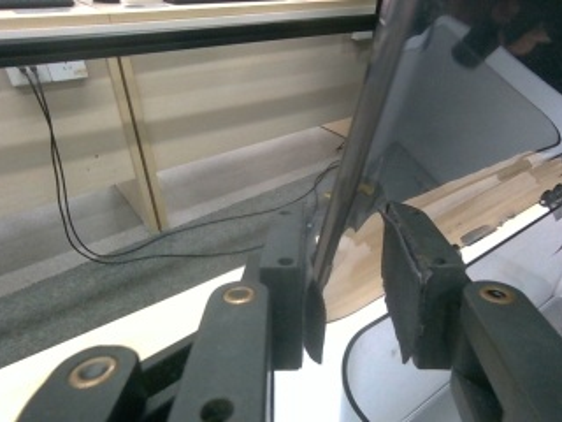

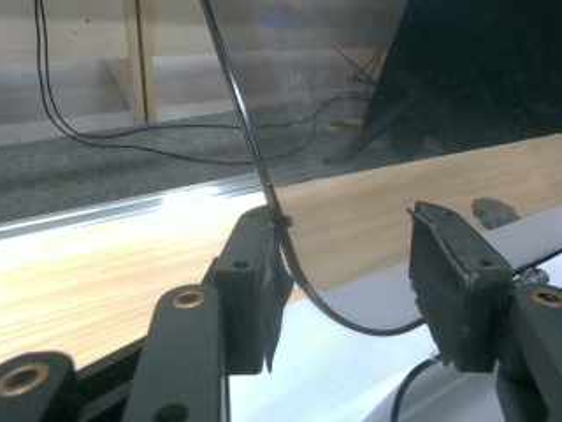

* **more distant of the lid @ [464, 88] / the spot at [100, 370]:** the lid @ [464, 88]
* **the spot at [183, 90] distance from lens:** 156 cm
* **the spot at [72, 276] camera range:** 21 cm
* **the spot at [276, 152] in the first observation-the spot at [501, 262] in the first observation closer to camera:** the spot at [501, 262] in the first observation
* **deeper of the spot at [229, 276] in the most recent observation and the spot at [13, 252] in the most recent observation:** the spot at [13, 252] in the most recent observation
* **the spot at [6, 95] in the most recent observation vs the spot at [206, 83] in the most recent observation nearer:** the spot at [6, 95] in the most recent observation
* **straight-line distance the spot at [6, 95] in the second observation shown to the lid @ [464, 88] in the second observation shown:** 157 cm
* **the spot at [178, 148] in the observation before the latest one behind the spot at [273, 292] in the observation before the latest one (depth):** 127 cm
